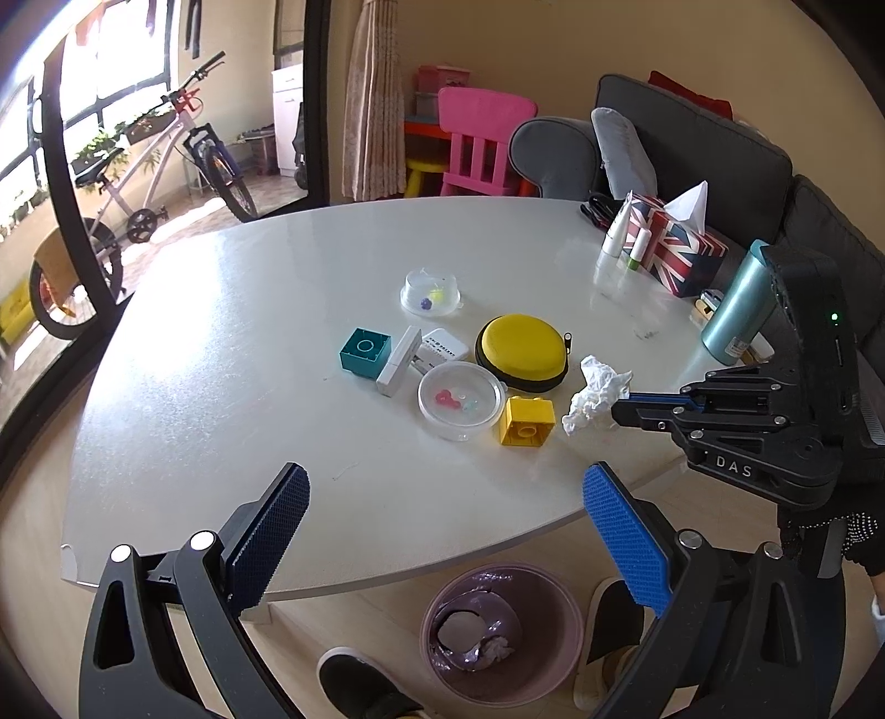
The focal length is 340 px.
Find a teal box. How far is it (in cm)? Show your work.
Location: (366, 350)
Opposite edges: (357, 374), (372, 331)
Size in the image = √((372 - 357)² + (374 - 331)²) = 46 px
True size ≈ 3.7 cm
Depth = focal length · true size / size in the image = 340 · 3.7 / 46 = 27.3 cm
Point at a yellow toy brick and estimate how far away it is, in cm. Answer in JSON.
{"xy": [526, 423], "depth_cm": 21.9}
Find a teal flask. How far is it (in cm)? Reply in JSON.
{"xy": [726, 321], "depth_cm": 30.7}
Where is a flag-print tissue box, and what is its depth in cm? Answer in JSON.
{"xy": [683, 258], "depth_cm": 38.4}
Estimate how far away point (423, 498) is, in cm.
21.0
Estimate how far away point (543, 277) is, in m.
0.398
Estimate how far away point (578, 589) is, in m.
0.542
